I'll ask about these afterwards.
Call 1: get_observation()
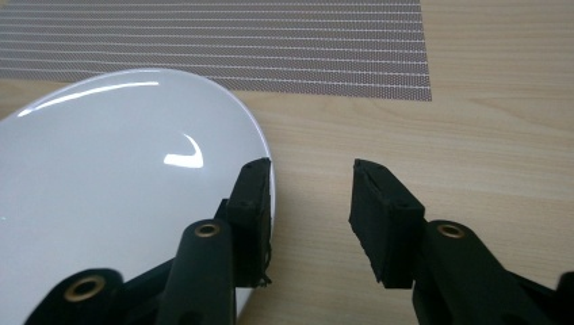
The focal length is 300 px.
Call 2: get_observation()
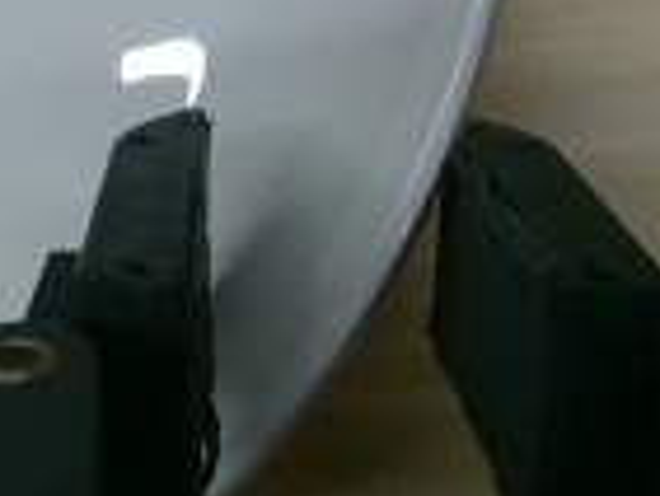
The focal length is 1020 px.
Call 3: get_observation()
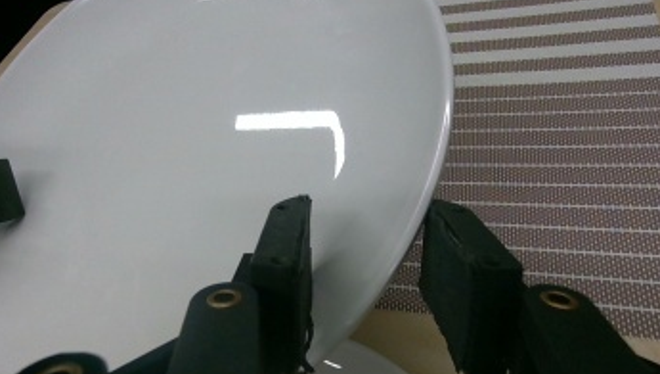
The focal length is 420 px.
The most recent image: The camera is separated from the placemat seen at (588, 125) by 23 centimetres.
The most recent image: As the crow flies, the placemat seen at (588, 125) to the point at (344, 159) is 17 centimetres.
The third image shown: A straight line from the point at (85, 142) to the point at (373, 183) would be 13 centimetres long.
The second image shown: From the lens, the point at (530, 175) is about 9 centimetres away.
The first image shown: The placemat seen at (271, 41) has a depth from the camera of 25 centimetres.
